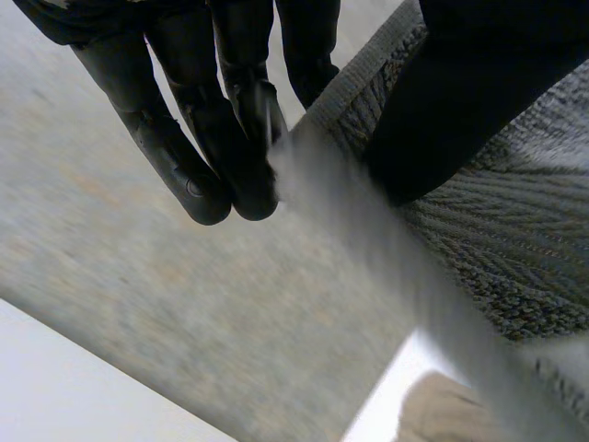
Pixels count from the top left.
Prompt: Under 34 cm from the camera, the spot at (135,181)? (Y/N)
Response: N.

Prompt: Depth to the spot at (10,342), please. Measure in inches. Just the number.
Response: 20.2

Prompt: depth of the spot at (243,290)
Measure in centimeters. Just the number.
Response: 61.6

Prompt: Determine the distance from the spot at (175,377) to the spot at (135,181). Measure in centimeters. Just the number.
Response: 33.2

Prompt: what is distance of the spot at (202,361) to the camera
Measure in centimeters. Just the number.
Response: 60.9

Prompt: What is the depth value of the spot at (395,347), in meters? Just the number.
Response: 0.657

